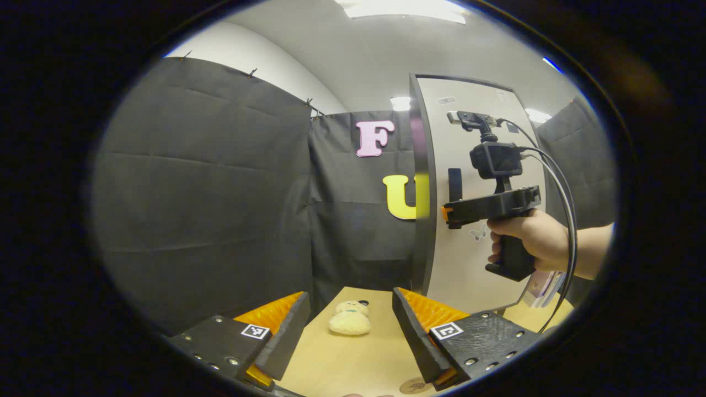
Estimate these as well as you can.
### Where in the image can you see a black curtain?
column 204, row 187

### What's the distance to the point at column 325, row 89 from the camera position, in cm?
218.2 cm

